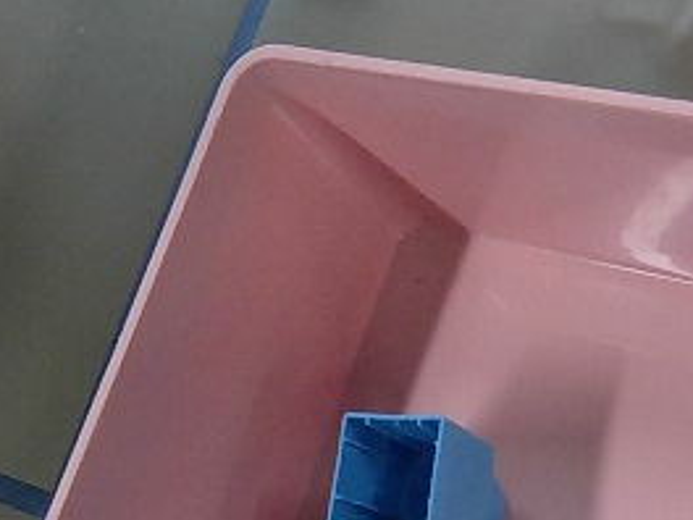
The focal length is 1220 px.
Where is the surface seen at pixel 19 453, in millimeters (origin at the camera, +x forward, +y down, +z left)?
(471, 74, 125)

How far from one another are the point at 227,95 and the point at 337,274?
0.081m

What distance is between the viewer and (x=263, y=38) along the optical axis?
0.488 metres

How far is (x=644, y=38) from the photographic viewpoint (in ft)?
1.341

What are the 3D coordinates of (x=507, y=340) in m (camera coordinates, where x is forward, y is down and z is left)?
(0.389, 0.026, -0.052)

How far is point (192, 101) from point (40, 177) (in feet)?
0.250

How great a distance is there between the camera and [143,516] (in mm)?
348

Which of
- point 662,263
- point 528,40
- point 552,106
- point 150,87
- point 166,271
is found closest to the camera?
point 552,106

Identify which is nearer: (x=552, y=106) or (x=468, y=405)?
(x=552, y=106)

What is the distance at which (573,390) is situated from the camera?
0.373 m

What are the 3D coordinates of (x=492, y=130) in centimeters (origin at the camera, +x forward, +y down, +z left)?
(32.7, -3.4, -3.9)

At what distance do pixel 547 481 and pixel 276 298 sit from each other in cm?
10.1

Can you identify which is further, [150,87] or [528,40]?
[150,87]

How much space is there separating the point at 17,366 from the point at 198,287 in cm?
16.7

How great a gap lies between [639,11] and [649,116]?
0.141 metres

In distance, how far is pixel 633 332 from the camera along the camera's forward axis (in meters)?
0.371

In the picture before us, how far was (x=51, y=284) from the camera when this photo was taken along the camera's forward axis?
494 millimetres

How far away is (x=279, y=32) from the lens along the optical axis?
48.5 cm

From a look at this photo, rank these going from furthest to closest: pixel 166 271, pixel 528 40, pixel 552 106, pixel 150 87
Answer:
pixel 150 87
pixel 528 40
pixel 166 271
pixel 552 106

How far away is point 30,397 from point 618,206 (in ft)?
0.828

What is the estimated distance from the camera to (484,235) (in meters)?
0.406

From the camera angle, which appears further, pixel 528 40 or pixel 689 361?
pixel 528 40

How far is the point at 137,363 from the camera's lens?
0.336m
